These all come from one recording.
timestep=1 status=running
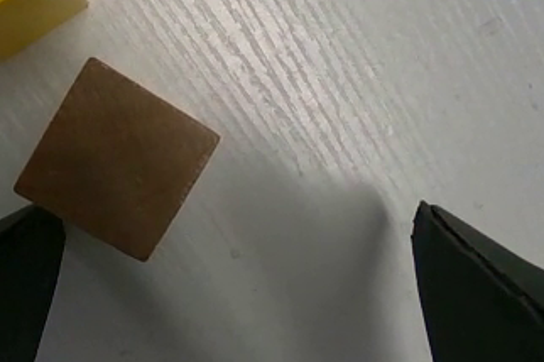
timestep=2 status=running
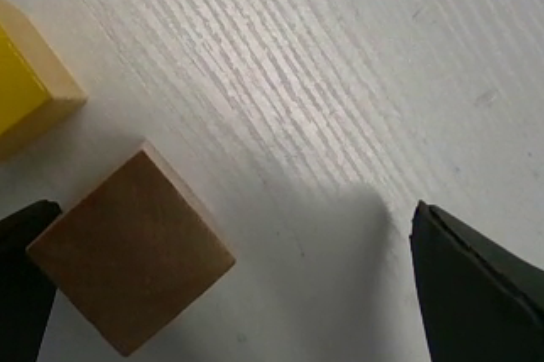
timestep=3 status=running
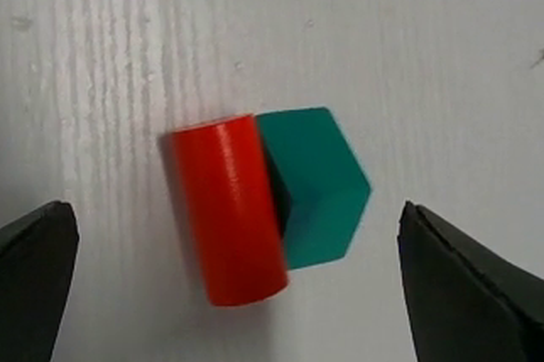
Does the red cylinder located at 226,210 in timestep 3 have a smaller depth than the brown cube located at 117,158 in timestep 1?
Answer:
no
